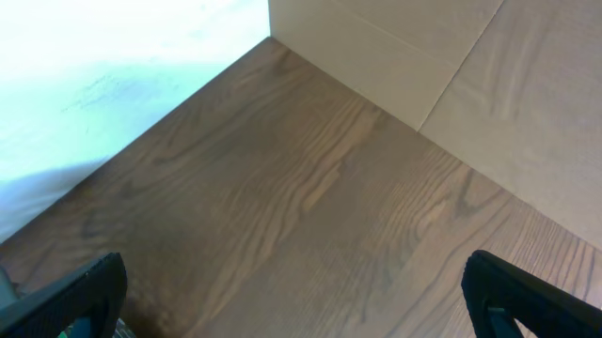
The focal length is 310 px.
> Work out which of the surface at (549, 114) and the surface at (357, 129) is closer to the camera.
The surface at (549, 114)
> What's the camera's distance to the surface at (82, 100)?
About 47.3 centimeters
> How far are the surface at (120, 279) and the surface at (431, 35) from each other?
About 48.3 centimeters
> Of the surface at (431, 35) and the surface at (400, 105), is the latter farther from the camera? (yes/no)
Yes
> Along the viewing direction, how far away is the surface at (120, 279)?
About 9.3 centimeters
